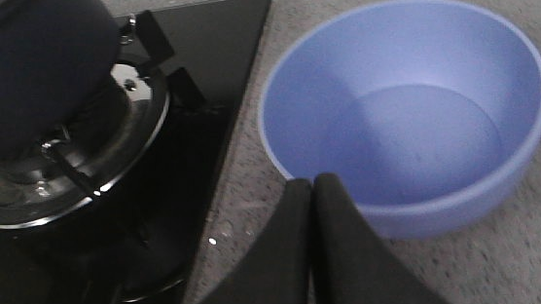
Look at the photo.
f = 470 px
Operator: Robot, how far forward along the approach axis is the light blue bowl at (409, 112) from your fingertips in cm? Round it.
Robot: 19 centimetres
Operator: Could you work out how far sideways the hand has to go to line up with the light blue bowl at (409, 112) in cm? Round it.
Robot: 6 centimetres right
